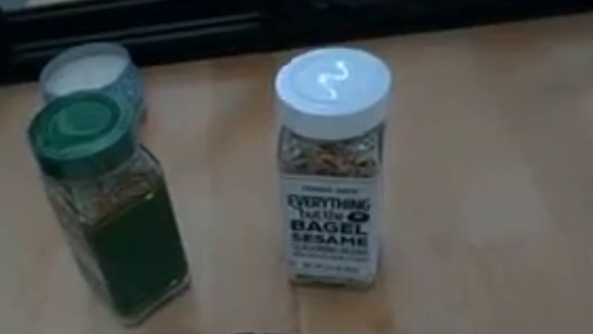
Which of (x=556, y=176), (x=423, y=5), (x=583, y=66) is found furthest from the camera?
(x=423, y=5)

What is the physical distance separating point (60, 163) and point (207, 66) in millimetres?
241

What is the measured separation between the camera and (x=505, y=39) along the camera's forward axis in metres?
0.484

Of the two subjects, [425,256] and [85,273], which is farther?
[425,256]

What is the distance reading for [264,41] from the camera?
1.605 feet

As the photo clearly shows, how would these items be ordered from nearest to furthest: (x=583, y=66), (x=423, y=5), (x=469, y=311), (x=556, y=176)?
(x=469, y=311)
(x=556, y=176)
(x=583, y=66)
(x=423, y=5)

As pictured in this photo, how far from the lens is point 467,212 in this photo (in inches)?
14.60

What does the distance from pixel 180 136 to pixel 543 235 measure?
0.708ft

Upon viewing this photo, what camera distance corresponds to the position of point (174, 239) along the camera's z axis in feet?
1.021

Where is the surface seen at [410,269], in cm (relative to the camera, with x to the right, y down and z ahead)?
(5.5, 5.1, 34.4)

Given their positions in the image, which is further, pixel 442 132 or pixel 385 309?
pixel 442 132

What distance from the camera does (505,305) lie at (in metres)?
0.325

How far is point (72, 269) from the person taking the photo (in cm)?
35.5

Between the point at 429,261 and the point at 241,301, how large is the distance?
0.095 metres

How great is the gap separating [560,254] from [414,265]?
68 millimetres

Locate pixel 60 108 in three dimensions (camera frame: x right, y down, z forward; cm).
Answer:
(-9.8, -2.4, 27.8)

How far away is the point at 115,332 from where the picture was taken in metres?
0.322

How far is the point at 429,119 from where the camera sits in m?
0.429

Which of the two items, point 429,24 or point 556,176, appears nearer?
point 556,176

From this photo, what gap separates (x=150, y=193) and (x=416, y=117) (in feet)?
0.651

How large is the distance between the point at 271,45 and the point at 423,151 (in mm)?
144

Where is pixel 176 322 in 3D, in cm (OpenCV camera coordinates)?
(-5.9, 7.6, 32.6)

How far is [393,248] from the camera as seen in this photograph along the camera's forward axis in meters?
0.355
